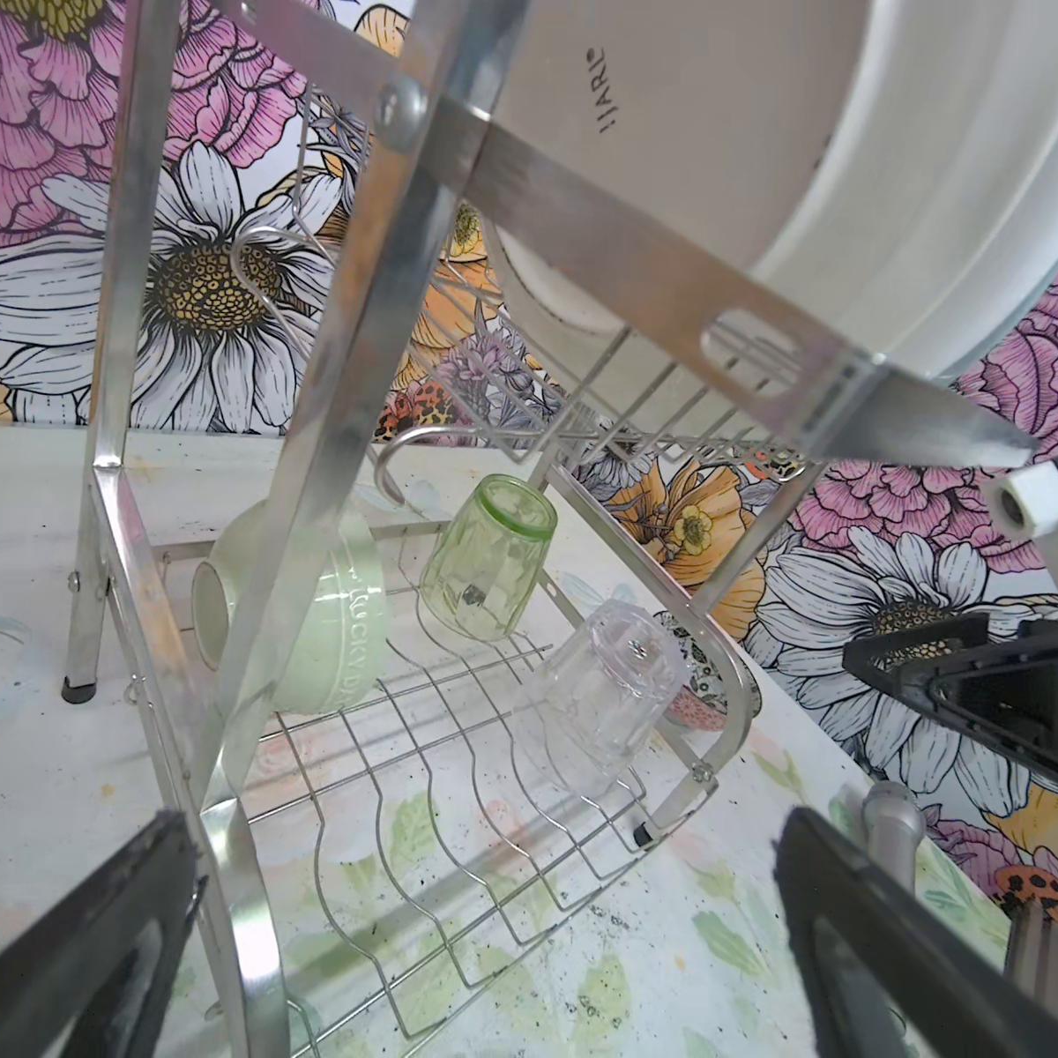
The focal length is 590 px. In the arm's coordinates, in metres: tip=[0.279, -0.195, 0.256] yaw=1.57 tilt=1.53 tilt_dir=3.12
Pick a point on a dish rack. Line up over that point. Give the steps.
Dish rack: pixel (531, 875)
Spot straight below the gripper: below the picture
Offset right in the picture ≈ 0.143 m
Offset up in the picture ≈ 0.163 m
Picture right, in the arm's axes = (cos(yaw), sin(yaw)) = (cos(1.57), sin(1.57)) = (0.001, 1.000)
Picture up, in the arm's axes = (-sin(yaw), cos(yaw)) = (-1.000, 0.001)
Move = offset right × picture right + offset up × picture up = 0.143 × (0.001, 1.000) + 0.163 × (-1.000, 0.001) = (-0.163, 0.143) m
Goal = tip + move = (0.279, -0.195) + (-0.163, 0.143) = (0.116, -0.052) m
Length of the move = √((-0.163)² + 0.143²) = 0.217 m
Lined up already (within 0.02 m)? 0.217 ≥ 0.02, so no
